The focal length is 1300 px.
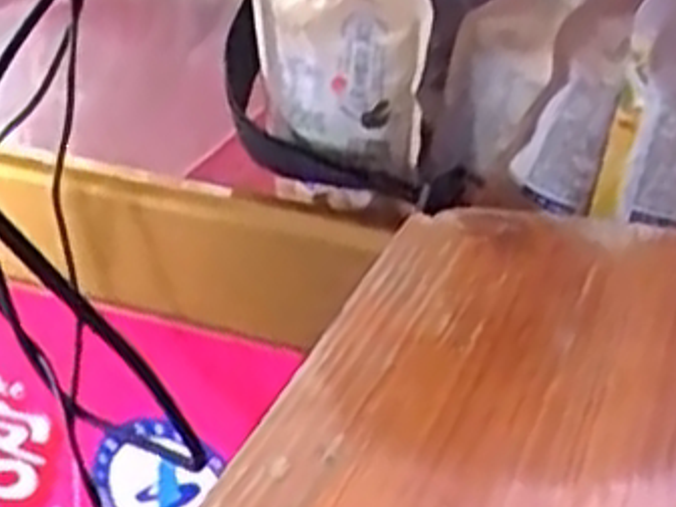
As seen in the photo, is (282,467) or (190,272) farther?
(190,272)

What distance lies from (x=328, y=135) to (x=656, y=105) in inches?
5.92

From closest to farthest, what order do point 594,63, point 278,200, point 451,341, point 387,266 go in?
1. point 451,341
2. point 387,266
3. point 594,63
4. point 278,200

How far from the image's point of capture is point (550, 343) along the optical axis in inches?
17.45

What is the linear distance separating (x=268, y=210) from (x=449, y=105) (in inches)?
3.89

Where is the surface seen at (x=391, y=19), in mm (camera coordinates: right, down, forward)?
(24, -105, 582)

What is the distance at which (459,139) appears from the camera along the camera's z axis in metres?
0.614

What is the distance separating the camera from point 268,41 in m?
0.616

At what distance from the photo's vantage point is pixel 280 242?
1.990 ft

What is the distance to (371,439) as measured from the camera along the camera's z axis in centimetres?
39.3

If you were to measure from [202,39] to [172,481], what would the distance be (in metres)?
0.236

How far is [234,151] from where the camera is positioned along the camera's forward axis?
643mm

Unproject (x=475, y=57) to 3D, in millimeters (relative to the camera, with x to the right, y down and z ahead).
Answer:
(63, -90, 602)

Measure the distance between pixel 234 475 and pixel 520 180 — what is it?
275 mm

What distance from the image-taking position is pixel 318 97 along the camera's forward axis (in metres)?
0.612

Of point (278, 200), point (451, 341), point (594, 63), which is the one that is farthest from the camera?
point (278, 200)

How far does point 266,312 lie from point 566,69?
174 mm

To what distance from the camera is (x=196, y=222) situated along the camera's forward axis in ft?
2.048

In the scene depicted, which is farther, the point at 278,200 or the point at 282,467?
the point at 278,200

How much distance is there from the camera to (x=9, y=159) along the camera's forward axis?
616 mm

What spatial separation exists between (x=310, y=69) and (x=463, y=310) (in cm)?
19.5

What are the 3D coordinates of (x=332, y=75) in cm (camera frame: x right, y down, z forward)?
(-0.2, -8.3, 60.5)

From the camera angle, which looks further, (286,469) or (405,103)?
(405,103)
